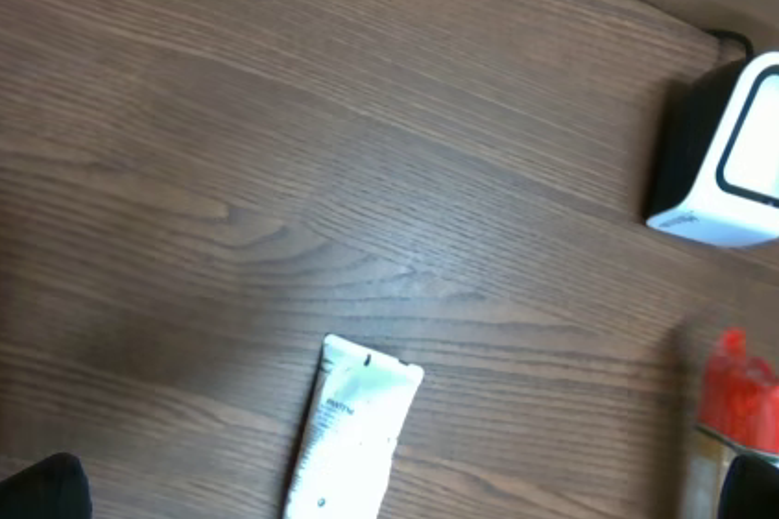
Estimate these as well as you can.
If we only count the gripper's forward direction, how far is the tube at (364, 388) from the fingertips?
249 millimeters forward.

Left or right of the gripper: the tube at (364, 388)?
Hmm, left.

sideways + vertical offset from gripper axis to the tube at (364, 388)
Move 20 millimeters left and 165 millimeters down.

